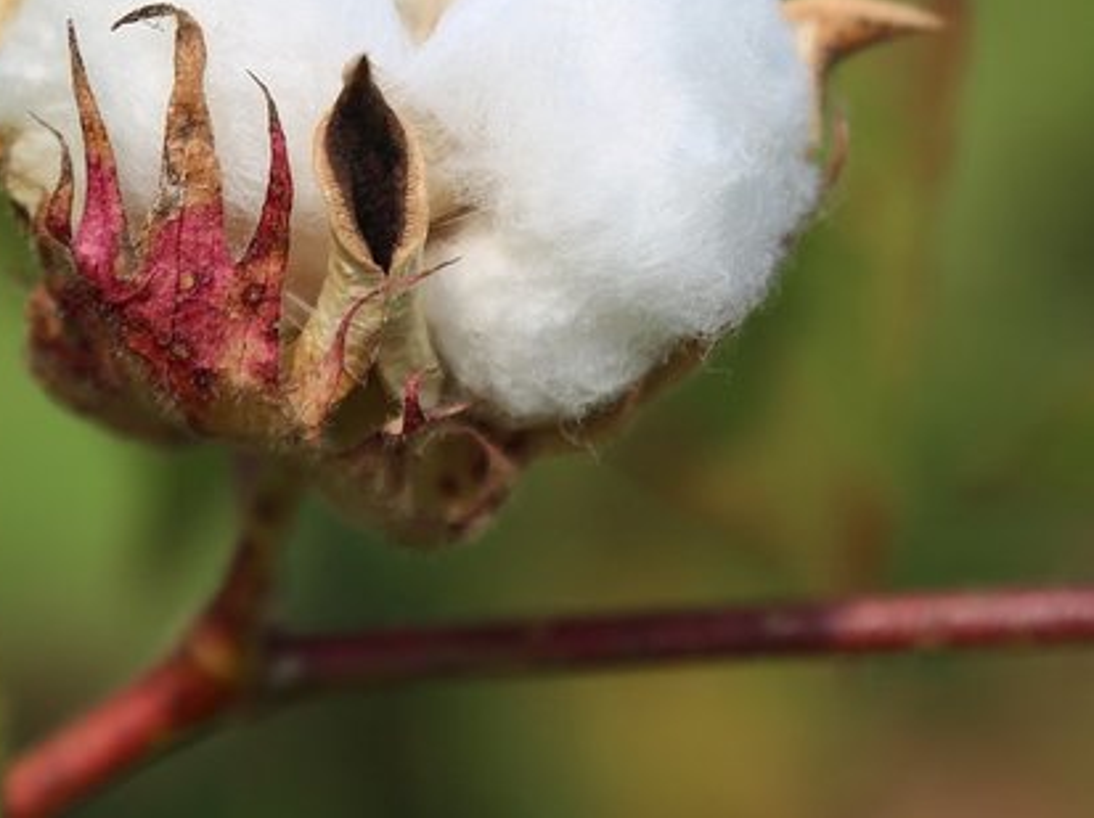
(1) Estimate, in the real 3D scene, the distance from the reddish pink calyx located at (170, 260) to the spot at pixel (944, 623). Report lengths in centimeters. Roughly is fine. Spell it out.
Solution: Eight centimetres
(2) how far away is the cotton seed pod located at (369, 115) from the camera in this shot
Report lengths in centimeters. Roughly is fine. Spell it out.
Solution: Twenty-two centimetres
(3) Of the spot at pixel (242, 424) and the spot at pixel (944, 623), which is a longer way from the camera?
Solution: The spot at pixel (944, 623)
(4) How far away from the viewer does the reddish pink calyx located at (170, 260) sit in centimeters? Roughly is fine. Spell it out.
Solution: Twenty-three centimetres
